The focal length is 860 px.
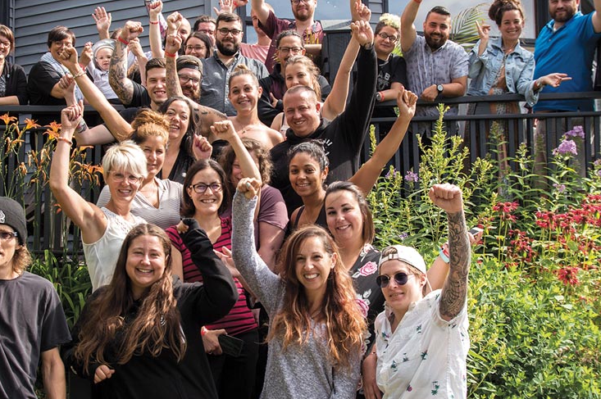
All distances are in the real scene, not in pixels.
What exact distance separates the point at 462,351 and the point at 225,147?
1970 mm

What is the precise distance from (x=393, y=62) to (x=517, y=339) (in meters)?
3.49

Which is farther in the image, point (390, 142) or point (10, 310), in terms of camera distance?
point (390, 142)

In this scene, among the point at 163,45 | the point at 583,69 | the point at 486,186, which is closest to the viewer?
the point at 486,186

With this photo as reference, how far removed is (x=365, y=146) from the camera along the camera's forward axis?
21.5ft

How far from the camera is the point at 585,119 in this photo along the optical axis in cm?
678

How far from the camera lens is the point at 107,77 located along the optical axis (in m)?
7.52

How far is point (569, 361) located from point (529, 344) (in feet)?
0.65

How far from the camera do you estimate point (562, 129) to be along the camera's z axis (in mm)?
6707

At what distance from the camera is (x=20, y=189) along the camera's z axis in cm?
614

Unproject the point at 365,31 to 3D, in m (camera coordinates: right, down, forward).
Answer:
(0.37, -0.96, 4.97)

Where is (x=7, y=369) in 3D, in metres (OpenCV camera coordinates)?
(-1.21, 0.71, 3.48)

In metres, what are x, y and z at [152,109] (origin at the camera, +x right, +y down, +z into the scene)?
(-1.01, -0.62, 5.82)

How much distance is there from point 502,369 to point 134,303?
5.73ft

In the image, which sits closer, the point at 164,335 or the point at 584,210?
the point at 164,335

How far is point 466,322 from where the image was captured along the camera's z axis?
345 centimetres

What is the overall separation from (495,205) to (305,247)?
1.69 metres

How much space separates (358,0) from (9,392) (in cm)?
336

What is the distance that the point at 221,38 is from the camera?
6810 millimetres

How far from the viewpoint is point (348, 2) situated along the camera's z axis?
36.0 ft

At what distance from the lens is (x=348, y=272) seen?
4065mm

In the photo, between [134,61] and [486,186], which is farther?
[134,61]

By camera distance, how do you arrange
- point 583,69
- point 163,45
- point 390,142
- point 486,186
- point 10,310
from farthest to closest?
point 163,45 → point 583,69 → point 486,186 → point 390,142 → point 10,310
